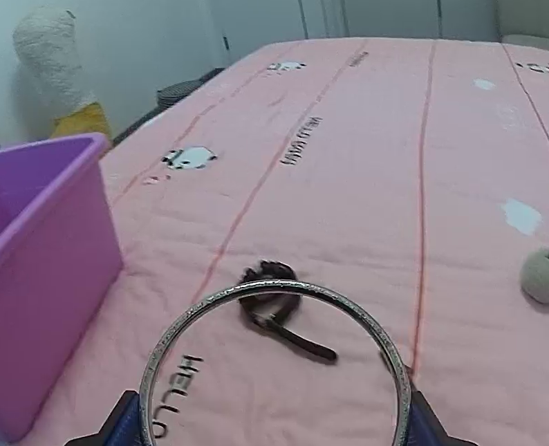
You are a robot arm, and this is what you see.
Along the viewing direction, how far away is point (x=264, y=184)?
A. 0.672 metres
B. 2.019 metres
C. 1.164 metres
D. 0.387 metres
A
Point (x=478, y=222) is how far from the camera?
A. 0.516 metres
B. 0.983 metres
A
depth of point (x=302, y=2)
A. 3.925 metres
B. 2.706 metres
B
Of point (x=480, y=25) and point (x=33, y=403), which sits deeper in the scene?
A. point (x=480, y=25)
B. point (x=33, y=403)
A
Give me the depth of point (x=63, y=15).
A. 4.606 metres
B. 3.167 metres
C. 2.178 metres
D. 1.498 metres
D
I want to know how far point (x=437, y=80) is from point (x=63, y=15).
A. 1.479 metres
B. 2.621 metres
A
